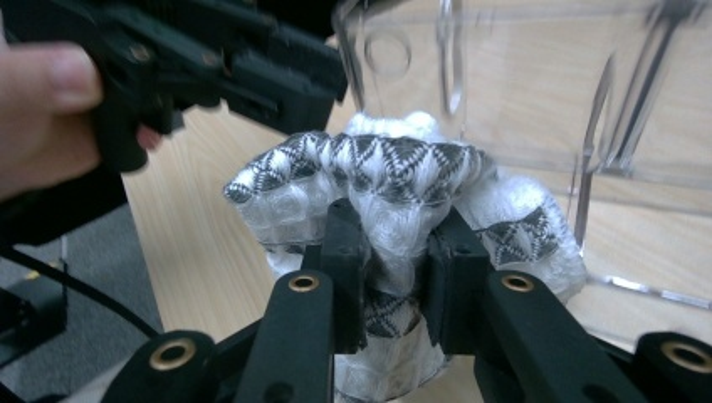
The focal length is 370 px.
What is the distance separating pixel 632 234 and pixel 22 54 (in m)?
0.280

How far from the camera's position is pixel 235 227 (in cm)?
26.3

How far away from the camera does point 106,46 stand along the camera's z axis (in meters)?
0.122

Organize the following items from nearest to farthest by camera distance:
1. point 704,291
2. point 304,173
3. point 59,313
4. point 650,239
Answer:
point 304,173 → point 704,291 → point 650,239 → point 59,313

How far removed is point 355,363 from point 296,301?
3.9cm

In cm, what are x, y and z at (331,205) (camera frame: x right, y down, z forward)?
(-0.6, 0.1, 9.0)

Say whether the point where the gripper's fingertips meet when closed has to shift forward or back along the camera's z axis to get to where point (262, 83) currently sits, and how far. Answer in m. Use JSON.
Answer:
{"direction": "forward", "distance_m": 0.024}

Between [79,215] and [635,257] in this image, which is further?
[79,215]

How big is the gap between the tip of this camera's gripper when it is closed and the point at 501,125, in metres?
0.204

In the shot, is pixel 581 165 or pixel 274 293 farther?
pixel 581 165

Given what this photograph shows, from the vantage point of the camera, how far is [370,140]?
8.2 cm

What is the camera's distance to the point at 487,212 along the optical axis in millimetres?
93

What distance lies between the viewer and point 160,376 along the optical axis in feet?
0.171

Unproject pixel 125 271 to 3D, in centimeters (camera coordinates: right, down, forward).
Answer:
(-74.2, 22.6, 116.8)

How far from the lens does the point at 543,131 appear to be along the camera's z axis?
262 millimetres

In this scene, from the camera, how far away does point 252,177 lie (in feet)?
0.295

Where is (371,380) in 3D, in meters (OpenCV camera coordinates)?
(0.004, 0.045, 0.092)

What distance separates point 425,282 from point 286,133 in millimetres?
88

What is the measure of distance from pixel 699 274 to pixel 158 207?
351mm

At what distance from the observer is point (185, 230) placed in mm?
272

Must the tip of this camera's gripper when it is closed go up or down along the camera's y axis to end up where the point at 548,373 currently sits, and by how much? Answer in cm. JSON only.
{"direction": "down", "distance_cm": 1.7}

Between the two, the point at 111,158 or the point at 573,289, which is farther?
the point at 111,158

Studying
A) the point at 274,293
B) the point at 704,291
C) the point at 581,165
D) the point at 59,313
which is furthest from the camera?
the point at 59,313

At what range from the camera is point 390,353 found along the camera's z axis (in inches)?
3.47

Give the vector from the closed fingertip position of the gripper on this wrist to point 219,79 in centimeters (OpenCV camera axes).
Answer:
(-5.9, -5.1, 2.1)

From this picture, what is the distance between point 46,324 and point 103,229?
371 mm

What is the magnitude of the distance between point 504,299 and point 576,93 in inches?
11.16
